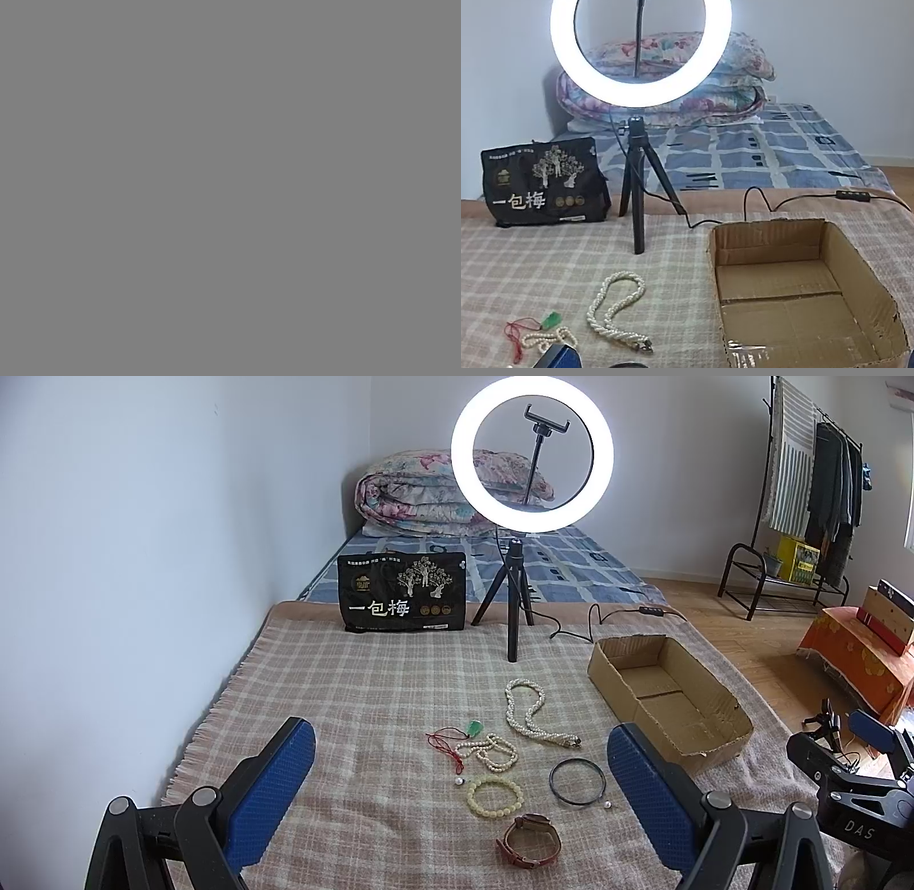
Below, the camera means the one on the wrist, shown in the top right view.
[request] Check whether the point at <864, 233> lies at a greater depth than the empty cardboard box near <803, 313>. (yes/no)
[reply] Yes.
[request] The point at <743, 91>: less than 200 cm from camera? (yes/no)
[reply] Yes.
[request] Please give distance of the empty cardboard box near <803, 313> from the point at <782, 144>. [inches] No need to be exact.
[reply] 29 in.
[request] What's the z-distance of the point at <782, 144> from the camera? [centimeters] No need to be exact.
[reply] 109 cm.
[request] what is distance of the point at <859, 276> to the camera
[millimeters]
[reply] 400 mm.
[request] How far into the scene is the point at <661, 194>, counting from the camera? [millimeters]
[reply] 756 mm.
